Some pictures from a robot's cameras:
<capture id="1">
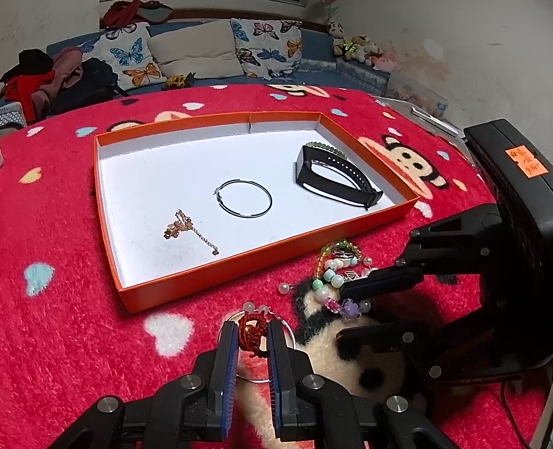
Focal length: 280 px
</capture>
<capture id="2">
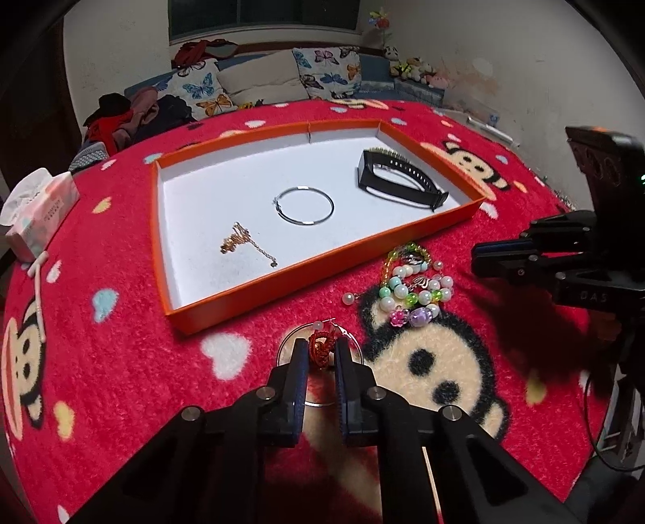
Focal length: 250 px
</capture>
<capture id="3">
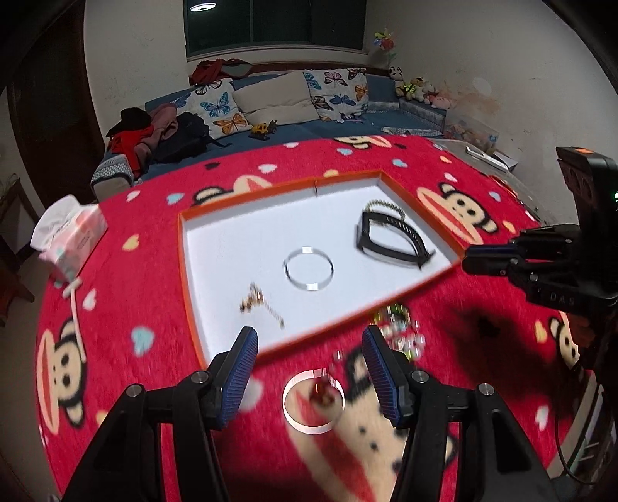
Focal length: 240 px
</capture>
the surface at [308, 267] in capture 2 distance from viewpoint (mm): 143
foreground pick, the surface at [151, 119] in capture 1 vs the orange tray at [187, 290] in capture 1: orange tray at [187, 290] in capture 1
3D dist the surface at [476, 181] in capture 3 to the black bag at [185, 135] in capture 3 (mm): 1377
